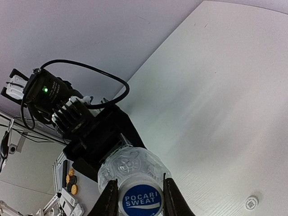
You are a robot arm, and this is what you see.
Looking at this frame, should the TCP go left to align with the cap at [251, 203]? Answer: Nope.
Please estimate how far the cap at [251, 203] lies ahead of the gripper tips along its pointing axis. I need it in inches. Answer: 1.9 inches.
